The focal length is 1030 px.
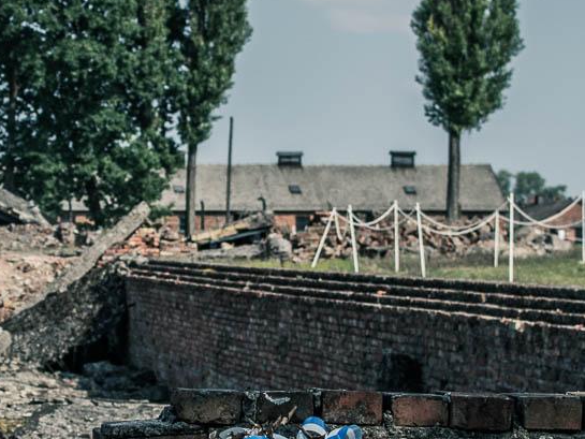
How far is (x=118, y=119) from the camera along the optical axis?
3278 centimetres

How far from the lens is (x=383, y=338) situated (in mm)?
10623

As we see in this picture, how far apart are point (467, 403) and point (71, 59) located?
30.5 m

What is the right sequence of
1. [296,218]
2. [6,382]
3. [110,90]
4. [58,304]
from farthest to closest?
[296,218] > [110,90] > [58,304] > [6,382]

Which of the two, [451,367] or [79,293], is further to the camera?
[79,293]

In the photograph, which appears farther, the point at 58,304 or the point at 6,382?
the point at 58,304

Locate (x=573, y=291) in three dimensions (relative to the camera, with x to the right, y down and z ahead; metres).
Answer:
(2.52, 0.64, 9.15)

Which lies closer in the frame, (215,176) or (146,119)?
(146,119)

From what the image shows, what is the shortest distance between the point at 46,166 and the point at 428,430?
104 feet

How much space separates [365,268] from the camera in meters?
17.4

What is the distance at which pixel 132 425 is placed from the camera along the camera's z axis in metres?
2.73

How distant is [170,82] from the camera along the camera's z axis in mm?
33241

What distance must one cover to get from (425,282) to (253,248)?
1292 centimetres

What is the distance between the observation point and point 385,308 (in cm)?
1062

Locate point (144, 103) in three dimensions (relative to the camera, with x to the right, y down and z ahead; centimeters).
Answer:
(-479, -376, 3364)

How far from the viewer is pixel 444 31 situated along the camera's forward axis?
30016 mm

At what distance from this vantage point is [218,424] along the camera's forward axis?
275cm

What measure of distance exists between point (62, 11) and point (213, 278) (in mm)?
19900

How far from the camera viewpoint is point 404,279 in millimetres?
11655

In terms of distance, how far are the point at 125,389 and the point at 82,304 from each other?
278 cm

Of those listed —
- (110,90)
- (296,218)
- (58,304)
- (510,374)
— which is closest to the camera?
(510,374)

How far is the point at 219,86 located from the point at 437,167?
87.1 feet

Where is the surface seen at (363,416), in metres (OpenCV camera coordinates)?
(0.20, 0.55, 2.84)
